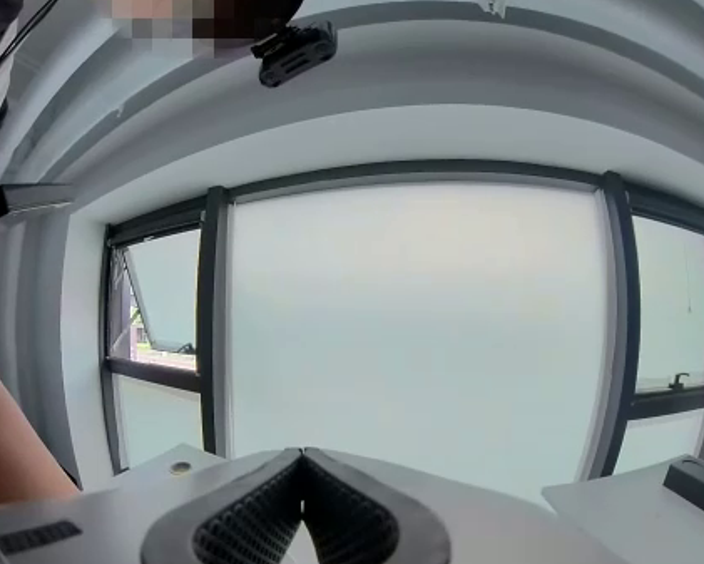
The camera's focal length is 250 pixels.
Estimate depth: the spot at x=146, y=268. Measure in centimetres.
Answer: About 119.9 cm.
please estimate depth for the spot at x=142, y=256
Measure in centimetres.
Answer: About 119.4 cm.
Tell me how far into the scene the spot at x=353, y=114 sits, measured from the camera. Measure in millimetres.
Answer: About 662 mm.
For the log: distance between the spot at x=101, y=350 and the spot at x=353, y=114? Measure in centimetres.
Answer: About 169.6 cm.
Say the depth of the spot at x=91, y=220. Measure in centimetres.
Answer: About 99.1 cm.
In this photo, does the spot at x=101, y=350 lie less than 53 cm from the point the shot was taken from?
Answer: No.
